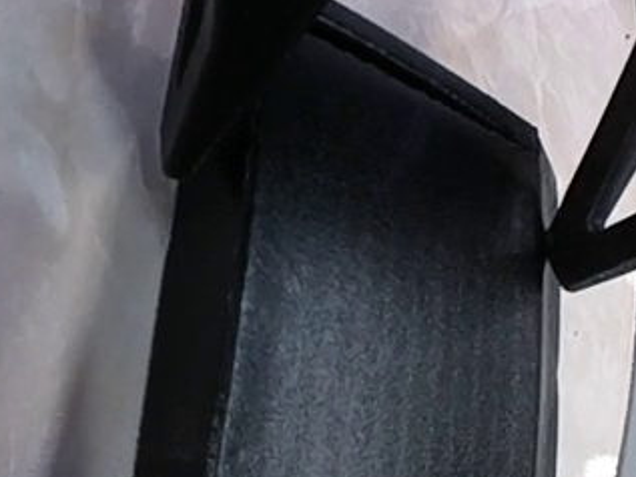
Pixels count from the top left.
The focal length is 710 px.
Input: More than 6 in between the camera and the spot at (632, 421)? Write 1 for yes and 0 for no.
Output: 1
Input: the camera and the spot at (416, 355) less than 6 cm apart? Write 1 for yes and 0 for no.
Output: 0
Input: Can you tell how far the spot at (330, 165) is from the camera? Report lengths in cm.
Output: It's about 12.5 cm away.
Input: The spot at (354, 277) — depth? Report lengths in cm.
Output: It's roughly 12.2 cm from the lens.
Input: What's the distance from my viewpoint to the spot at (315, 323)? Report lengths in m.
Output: The camera is 0.114 m from the spot at (315, 323).
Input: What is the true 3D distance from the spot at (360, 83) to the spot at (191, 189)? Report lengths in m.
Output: ~0.041 m
